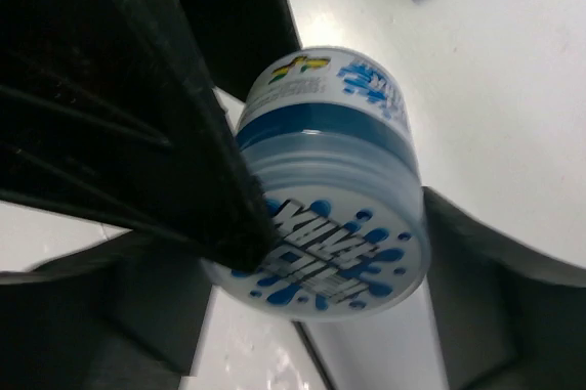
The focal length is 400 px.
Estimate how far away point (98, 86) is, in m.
0.072
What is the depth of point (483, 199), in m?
0.414
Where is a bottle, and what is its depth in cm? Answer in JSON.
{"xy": [324, 138], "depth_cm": 9.9}
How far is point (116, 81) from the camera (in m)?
0.071
